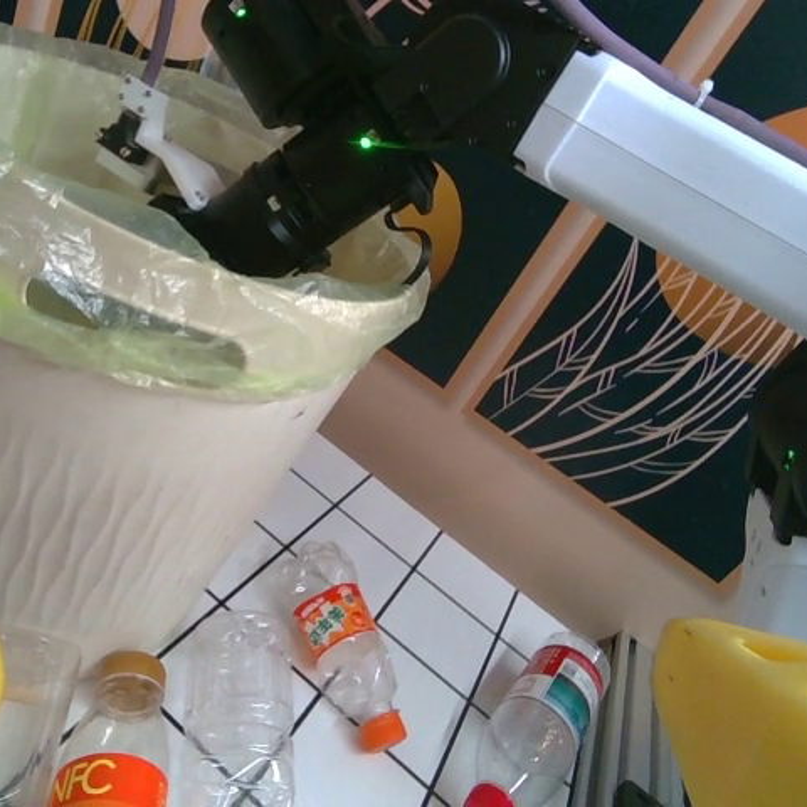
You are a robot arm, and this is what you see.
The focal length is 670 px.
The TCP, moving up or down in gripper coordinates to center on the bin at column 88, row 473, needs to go 8.8 centimetres down.
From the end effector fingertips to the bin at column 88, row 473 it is 23.2 centimetres.
